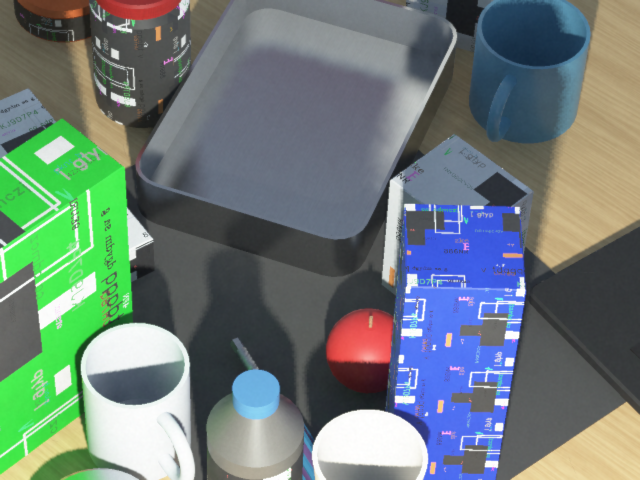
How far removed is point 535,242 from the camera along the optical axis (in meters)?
1.642

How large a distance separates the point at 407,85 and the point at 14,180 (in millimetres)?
466

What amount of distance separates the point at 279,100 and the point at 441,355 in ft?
1.368

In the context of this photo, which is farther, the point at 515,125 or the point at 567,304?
the point at 515,125

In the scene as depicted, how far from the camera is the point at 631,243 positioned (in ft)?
5.335

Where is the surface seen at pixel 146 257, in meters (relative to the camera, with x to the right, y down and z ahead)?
(-0.128, 0.013, 1.591)

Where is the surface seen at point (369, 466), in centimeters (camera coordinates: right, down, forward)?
(3.3, 15.1, 143.4)

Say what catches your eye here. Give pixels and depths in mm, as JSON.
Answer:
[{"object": "box", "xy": [457, 332], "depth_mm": 1351}, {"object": "bottle", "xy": [255, 432], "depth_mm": 1374}]

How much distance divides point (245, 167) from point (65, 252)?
1.040 ft

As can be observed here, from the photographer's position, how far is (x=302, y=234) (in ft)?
5.202

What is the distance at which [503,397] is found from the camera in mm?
1402

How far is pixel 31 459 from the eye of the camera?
1.496 m

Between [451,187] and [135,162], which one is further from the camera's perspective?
[135,162]

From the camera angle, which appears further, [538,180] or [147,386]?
[538,180]

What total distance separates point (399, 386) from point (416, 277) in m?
0.101

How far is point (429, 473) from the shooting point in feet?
4.814

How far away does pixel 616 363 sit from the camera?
1.550m

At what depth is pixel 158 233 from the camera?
1634 millimetres
